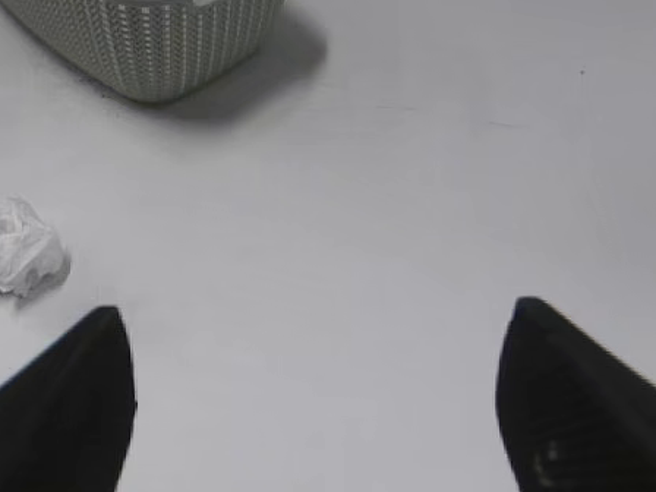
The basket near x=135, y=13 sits 367 mm from the camera.
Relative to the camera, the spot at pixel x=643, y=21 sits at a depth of 543 mm.
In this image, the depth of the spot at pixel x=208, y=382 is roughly 341 mm.
